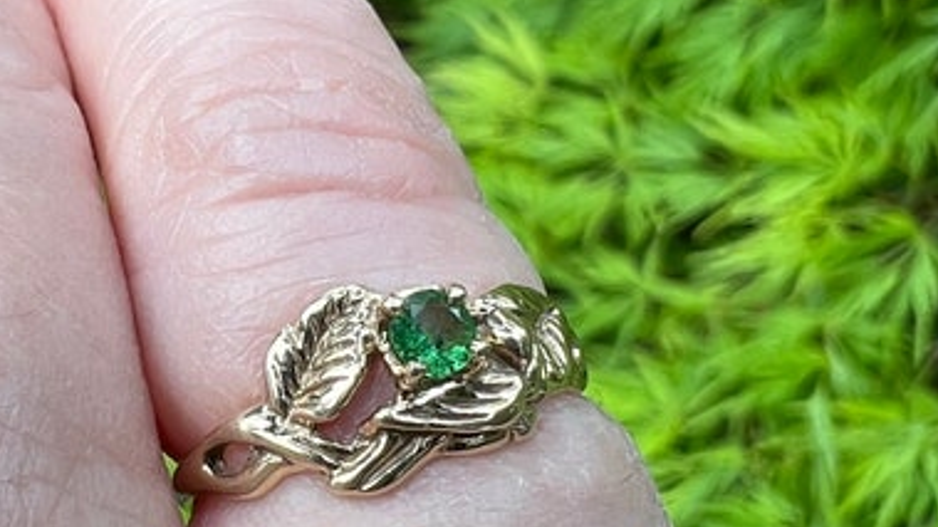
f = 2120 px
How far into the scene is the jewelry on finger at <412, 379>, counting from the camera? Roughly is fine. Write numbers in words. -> Ninety-seven millimetres
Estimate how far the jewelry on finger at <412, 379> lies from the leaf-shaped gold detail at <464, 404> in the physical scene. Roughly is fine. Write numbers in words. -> Three millimetres
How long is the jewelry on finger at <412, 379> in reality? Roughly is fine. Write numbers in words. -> Nineteen millimetres
